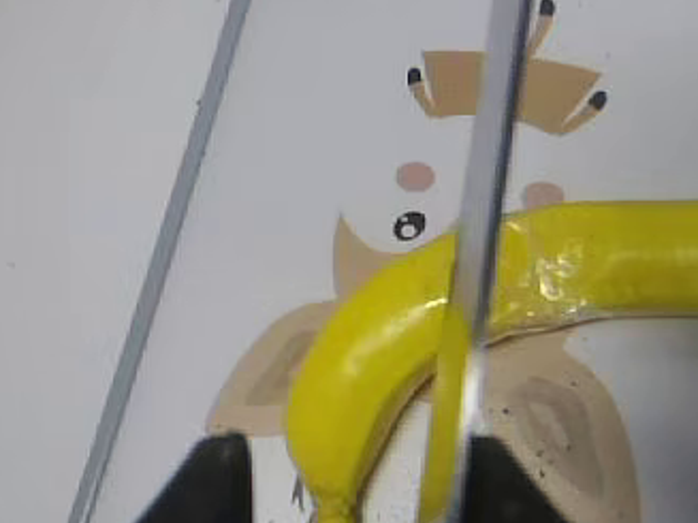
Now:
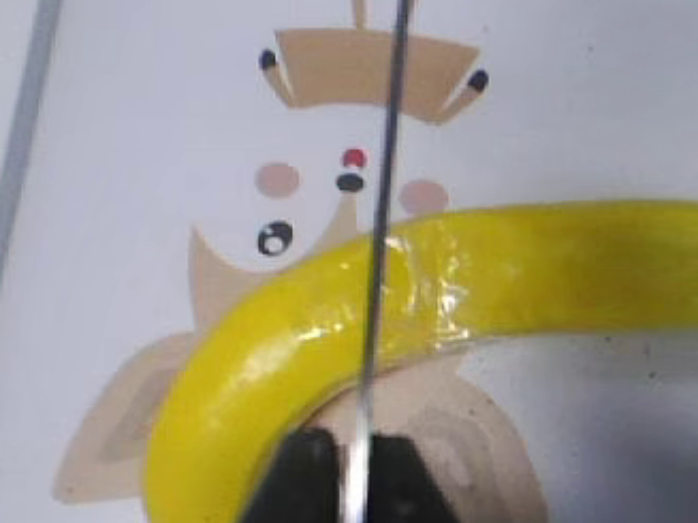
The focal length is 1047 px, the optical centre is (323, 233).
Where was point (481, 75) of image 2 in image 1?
[601, 96]
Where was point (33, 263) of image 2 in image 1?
[201, 238]
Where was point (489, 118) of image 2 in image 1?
[606, 131]
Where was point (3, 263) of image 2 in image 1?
[176, 236]
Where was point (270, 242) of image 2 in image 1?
[404, 228]
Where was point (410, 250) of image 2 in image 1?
[528, 233]
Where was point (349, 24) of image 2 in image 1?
[486, 47]
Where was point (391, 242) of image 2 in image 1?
[512, 225]
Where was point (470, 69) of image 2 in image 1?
[591, 90]
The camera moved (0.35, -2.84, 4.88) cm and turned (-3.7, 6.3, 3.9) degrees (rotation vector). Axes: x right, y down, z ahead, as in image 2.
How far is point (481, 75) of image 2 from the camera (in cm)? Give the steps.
Same point in image 1: (601, 96)
Lens distortion: small
With the camera's turn undone = (601, 96) rotated by (3.7, -6.3, -3.9) degrees = (471, 16)
Disparity in y = 16 - 75 = -59 px
Pixels from centre = 16 - 233 = -217 px
Depth = (focal length * move down - pixels from centre * move ahead) / disparity = (1047 * (-2.84) - (-217) * 4.88) / (-59) = (-2973.48 - (-1058.96)) / (-59) = -1914.52 / (-59) = 32.4 cm
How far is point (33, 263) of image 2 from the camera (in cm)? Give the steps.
Same point in image 1: (201, 238)
Lens distortion: small
With the camera's turn undone = (201, 238) rotated by (3.7, -6.3, -3.9) degrees = (80, 182)
Disparity in y = 182 - 263 = -81 px
Pixels from centre = 182 - 233 = -51 px
Depth = (focal length * move down - pixels from centre * move ahead) / disparity = (1047 * (-2.84) - (-51) * 4.88) / (-81) = (-2973.48 - (-248.88)) / (-81) = -2724.6 / (-81) = 33.6 cm
